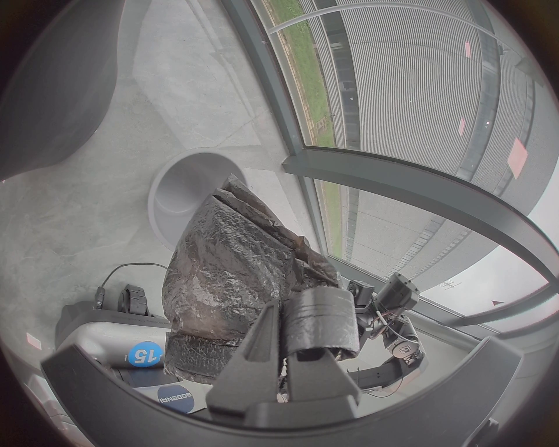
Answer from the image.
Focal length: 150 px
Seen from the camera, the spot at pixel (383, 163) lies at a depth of 51.0 centimeters.
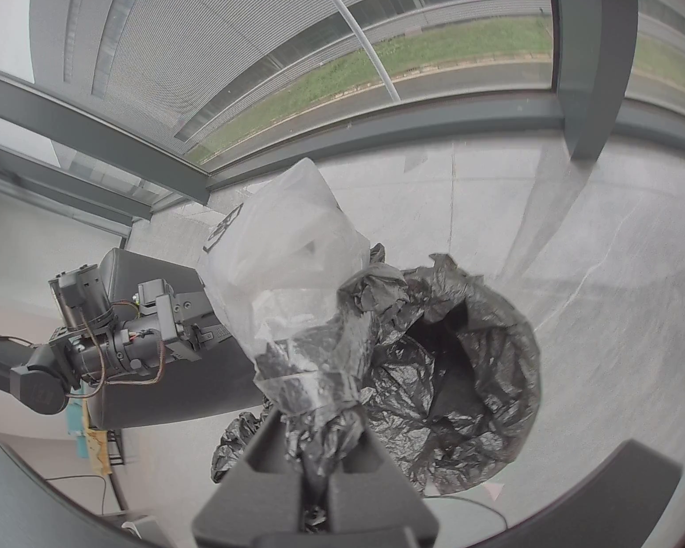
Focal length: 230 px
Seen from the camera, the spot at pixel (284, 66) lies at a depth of 40.7 centimeters.
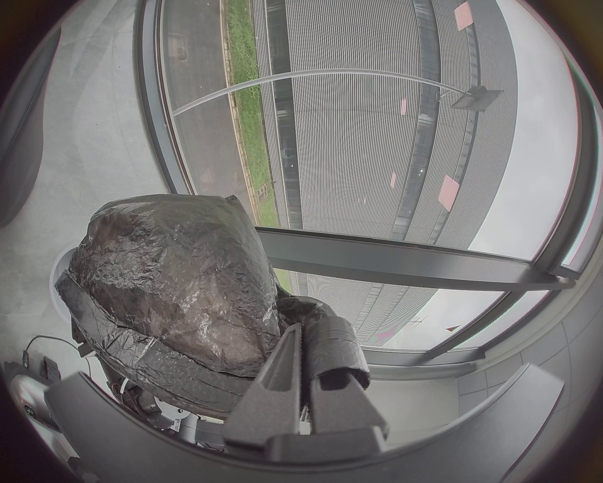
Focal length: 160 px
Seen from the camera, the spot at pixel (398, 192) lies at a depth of 57.0 centimeters.
